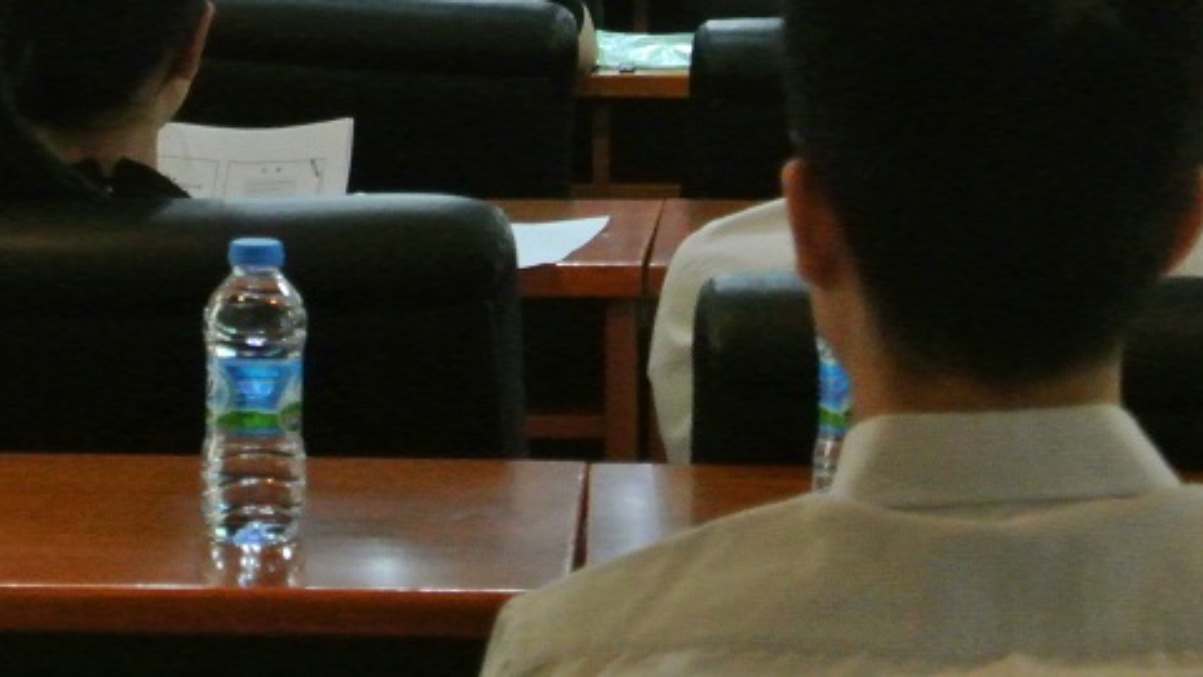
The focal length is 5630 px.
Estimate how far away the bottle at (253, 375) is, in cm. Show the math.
Endpoints: (255, 236), (253, 552)
True size: about 18.8 cm
Size in pixels = sqrt((255 - 253)^2 + (552 - 236)^2) = 316 px
Depth = focal length * true size / size in pixels = 5630 * 18.8 / 316 = 334.9 cm
